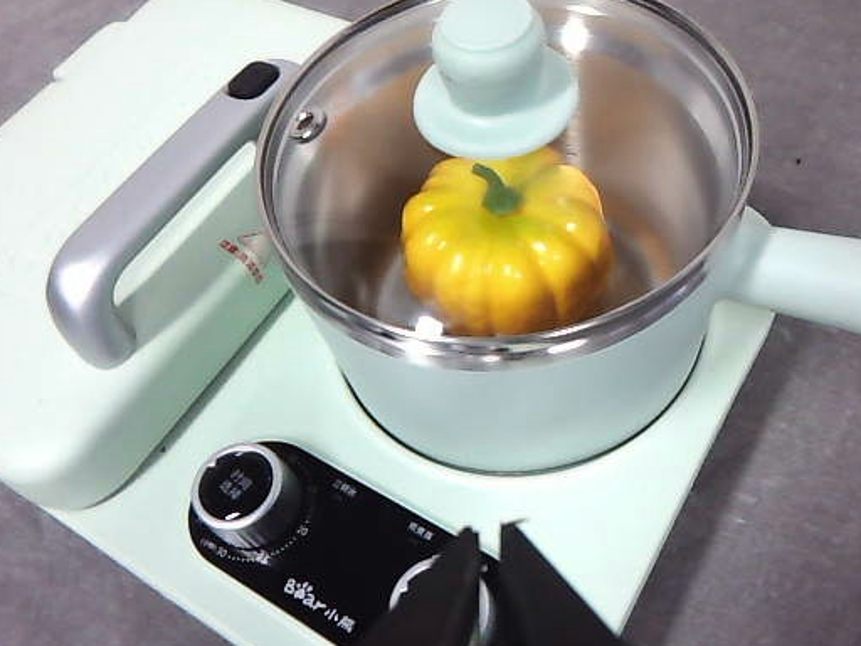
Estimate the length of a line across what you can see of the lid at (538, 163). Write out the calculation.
True span: about 15.0 cm
Edges: (265, 207), (753, 130)
Span in pixels = sqrt((753 - 265)^2 + (207 - 130)^2) = 494 px
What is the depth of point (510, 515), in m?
0.27
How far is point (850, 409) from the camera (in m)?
0.34
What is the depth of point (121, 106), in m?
0.35
